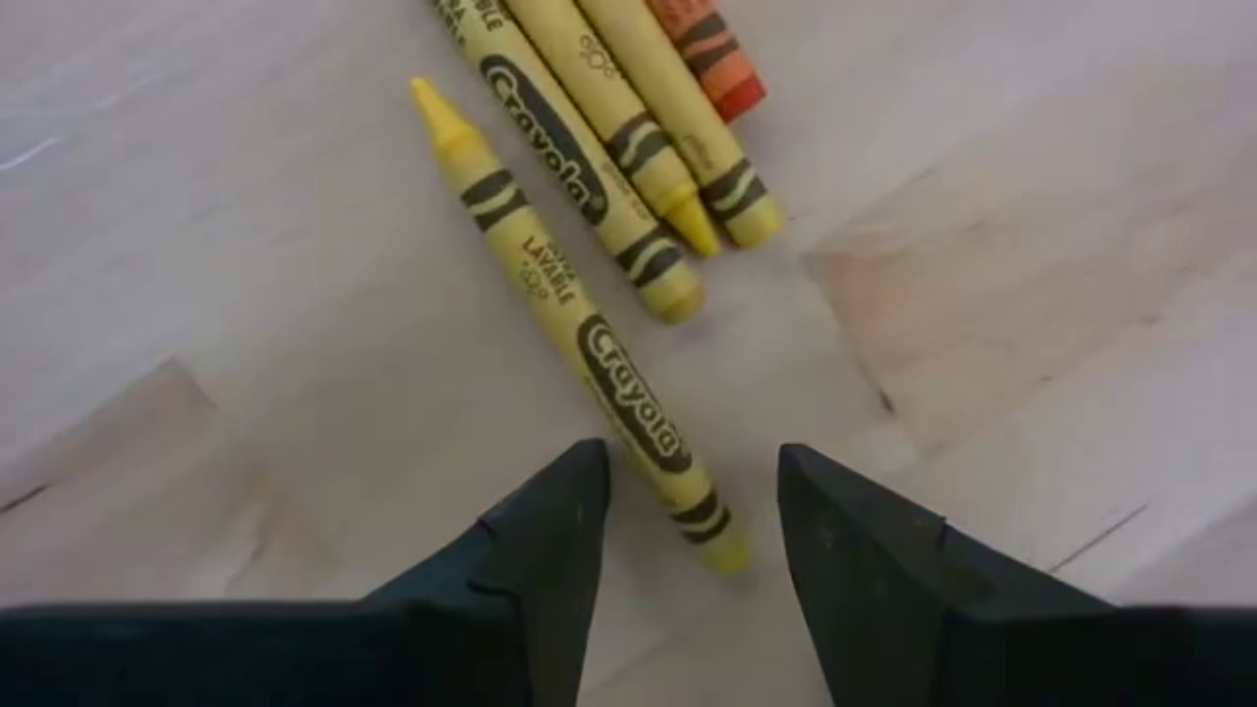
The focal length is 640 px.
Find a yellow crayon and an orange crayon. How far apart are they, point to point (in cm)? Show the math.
Yellow crayon: at (478, 177), depth ≈ 9.3 cm
Orange crayon: at (717, 59), depth ≈ 9.4 cm
Offset in the image plane ≈ 4.0 cm
Depth offset = 9.4 - 9.3 = 0.1 cm
Straight-line distance = √(offset in the image plane² + depth offset²) = √(4.0² + 0.1²) = 4.0 cm
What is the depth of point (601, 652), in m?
0.11
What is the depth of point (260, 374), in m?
0.10
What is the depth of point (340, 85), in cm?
9.5
